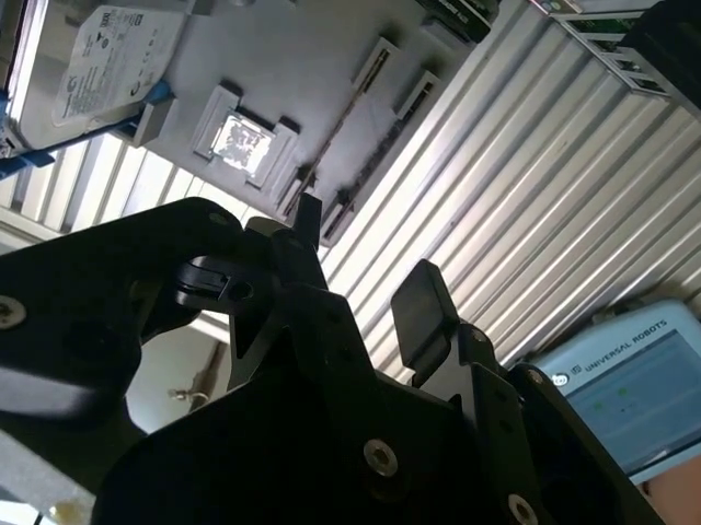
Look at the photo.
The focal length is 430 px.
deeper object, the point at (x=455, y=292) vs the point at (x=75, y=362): point at (x=455, y=292)
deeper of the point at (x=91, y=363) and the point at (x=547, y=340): point at (x=547, y=340)
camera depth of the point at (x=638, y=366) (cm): 40.2
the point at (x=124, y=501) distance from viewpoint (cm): 5.1
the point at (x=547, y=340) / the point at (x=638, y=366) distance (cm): 8.2
